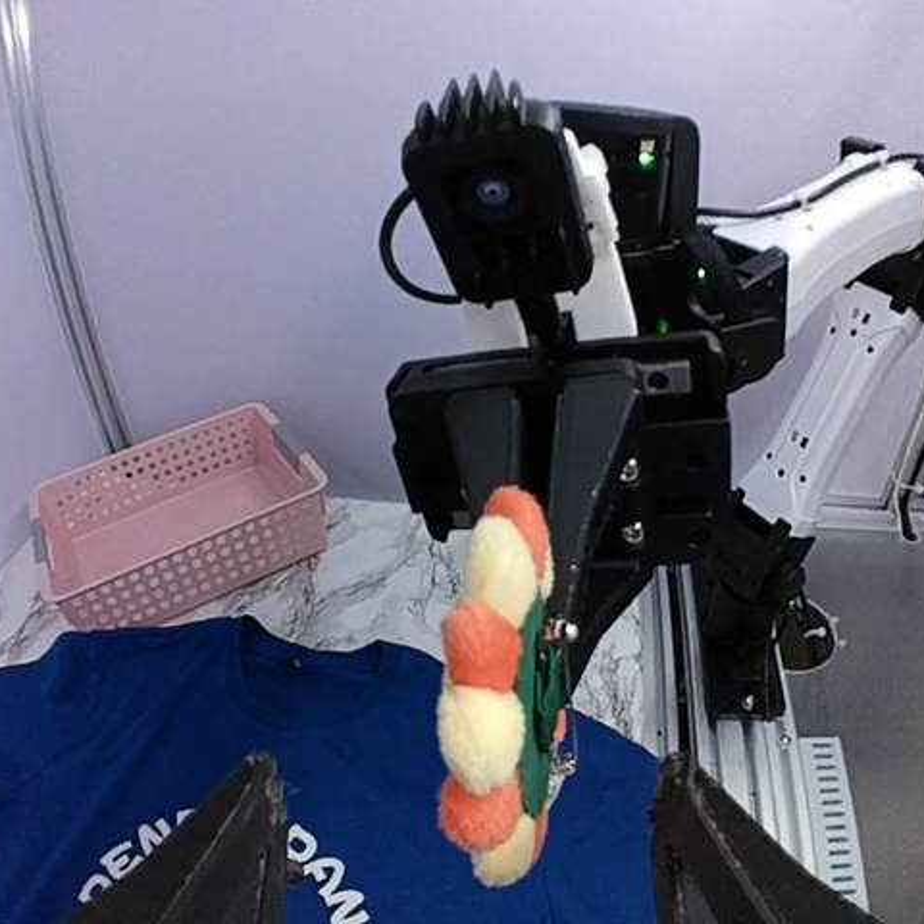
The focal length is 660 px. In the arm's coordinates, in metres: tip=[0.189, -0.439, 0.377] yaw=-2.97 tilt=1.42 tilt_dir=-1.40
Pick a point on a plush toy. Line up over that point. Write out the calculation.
Plush toy: at (503, 692)
Where the gripper would land: (467, 791)
Error right in the picture ≈ 0.005 m
Error up in the picture ≈ 0.008 m
Picture right, in the arm's axes = (cos(yaw), sin(yaw)) = (cos(-2.97), sin(-2.97)) = (-0.985, -0.171)
Picture up, in the arm's axes = (-sin(yaw), cos(yaw)) = (0.171, -0.985)
Move = error right * picture right + error up * picture up = 0.005 * (-0.985, -0.171) + 0.008 * (0.171, -0.985) = (-0.004, -0.009) m
Target = tip + move = (0.189, -0.439) + (-0.004, -0.009) = (0.185, -0.448) m
Distance to move = sqrt((-0.004)^2 + (-0.009)^2) = 0.010 m
Already lined up (within 0.02 m)? 0.010 < 0.02, so yes
